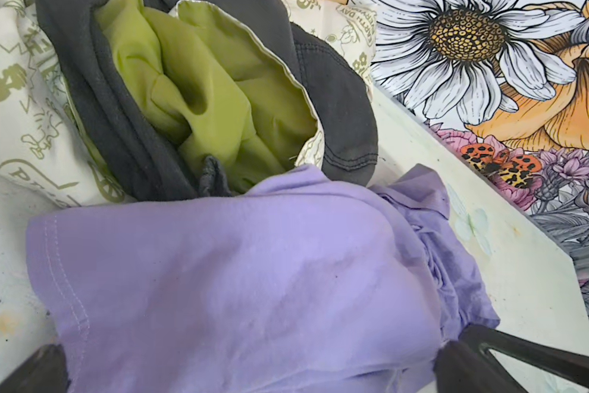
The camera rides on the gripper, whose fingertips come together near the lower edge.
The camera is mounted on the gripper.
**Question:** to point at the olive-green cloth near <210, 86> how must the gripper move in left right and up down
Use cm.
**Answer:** 2.3 left / 0.9 up

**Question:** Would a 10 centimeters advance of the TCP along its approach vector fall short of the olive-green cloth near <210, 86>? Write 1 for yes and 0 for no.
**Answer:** 1

